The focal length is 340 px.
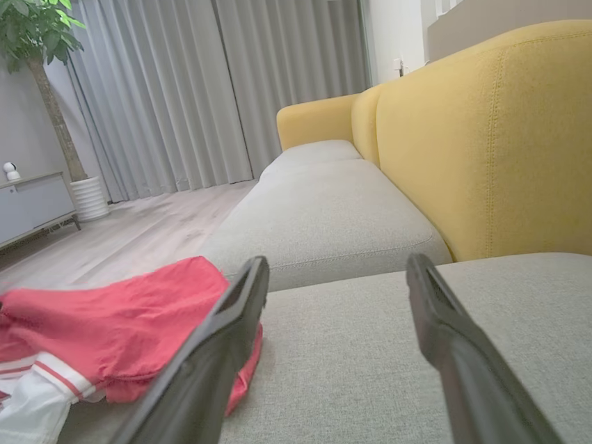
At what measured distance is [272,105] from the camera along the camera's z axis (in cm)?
374.3

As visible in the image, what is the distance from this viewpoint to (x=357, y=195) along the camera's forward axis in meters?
0.938

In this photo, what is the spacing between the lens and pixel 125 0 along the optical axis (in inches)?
139.94

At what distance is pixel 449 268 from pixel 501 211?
17.3 cm

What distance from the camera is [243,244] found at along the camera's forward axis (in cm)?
75.4

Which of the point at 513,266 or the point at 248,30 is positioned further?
the point at 248,30

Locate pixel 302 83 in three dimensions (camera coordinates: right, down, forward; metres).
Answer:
(0.073, -1.440, 3.660)

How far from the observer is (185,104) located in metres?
3.782

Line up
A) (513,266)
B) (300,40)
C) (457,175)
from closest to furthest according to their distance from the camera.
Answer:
(513,266) → (457,175) → (300,40)

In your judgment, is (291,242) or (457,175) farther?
(291,242)

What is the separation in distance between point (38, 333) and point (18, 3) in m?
3.479

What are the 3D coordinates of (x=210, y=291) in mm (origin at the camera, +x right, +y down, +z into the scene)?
(-87, 72, 362)

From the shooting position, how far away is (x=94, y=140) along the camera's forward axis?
398.0cm

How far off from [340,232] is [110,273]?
1552 mm

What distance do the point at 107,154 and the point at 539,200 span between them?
14.191 ft

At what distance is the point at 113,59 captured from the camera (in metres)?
3.724

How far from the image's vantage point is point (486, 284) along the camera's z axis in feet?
1.268

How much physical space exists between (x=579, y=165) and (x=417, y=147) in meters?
0.421

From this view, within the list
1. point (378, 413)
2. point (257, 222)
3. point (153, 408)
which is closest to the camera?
point (153, 408)

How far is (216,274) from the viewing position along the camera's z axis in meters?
0.376

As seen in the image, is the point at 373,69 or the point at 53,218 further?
the point at 373,69

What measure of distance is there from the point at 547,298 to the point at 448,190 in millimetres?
372

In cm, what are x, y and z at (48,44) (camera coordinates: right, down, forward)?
(-196.8, -141.1, 293.9)
